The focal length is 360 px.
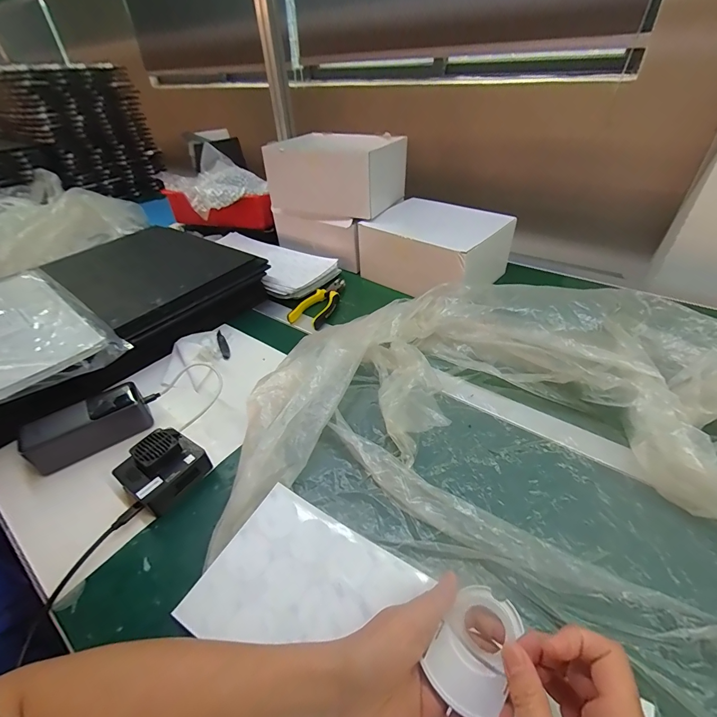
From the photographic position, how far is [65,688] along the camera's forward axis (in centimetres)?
24.6

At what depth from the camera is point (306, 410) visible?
0.437m

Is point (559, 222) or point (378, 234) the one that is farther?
point (559, 222)

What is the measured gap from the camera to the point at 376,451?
0.418 metres

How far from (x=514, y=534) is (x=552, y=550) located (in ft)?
0.117

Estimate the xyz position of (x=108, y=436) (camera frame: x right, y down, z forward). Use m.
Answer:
(-0.315, 0.099, 0.454)

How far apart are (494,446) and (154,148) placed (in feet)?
5.051

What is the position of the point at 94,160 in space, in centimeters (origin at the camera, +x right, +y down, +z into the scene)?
(-85.1, -63.8, 116.0)

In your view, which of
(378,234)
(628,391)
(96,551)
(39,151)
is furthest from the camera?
(39,151)

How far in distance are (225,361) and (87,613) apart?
0.347 meters

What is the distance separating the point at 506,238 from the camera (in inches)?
27.17

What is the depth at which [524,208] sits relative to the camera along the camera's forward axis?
164.9 centimetres

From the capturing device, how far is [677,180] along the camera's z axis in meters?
1.260

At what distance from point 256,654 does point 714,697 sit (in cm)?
33.3

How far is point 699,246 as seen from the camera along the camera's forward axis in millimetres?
854

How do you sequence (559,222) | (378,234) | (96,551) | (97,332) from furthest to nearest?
(559,222) → (378,234) → (97,332) → (96,551)

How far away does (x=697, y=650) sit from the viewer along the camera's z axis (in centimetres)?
27.5

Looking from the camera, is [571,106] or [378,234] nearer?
[378,234]

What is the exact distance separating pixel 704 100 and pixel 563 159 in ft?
1.311

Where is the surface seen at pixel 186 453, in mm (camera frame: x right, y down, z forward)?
(-196, 109, 411)

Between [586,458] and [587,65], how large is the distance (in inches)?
56.48

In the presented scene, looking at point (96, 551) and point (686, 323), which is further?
point (686, 323)

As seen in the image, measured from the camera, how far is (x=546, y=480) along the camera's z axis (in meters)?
0.401
